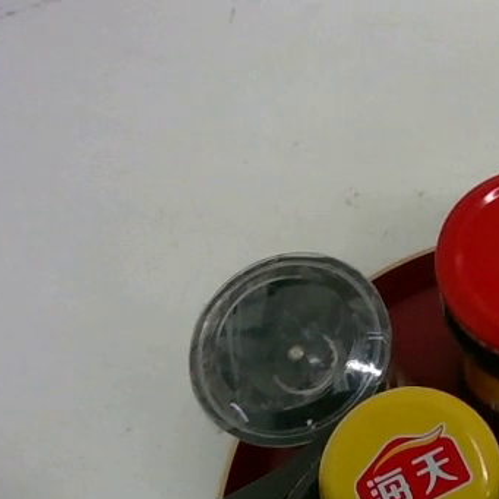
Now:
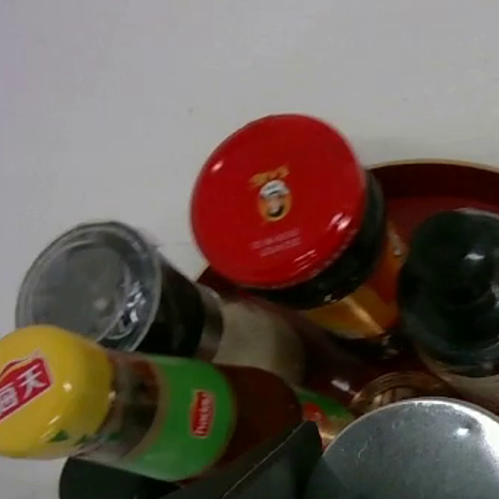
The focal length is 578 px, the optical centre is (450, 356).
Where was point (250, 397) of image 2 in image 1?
out of view
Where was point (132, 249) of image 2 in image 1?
[357, 293]
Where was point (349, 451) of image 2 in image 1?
moved
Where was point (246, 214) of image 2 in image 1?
out of view
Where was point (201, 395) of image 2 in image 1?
hidden
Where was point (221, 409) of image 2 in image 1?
out of view
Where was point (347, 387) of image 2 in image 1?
hidden
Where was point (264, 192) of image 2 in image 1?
out of view
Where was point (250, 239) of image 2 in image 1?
out of view
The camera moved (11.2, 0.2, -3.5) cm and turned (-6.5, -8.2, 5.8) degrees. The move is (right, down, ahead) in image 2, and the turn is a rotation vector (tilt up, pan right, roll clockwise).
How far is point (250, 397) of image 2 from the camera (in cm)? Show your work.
In image 1: out of view, so can't triangulate
Depth by eye ≈ 20.4 cm
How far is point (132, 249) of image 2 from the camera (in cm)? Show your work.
In image 1: (357, 293)
Lens distortion: small
Without the rotation = (357, 293) rotated by (6.5, 8.2, -5.8) degrees = (430, 233)
Shift in x = 430 - 132 = 298 px
Pixels from centre = 430 - 450 = -20 px
Depth = (focal length · move right - pixels from centre · move ahead) / shift = (578 · 11.2 - (-20) · (-3.5)) / 298 = (6473.6 - 70) / 298 = 6403.6 / 298 = 21.5 cm
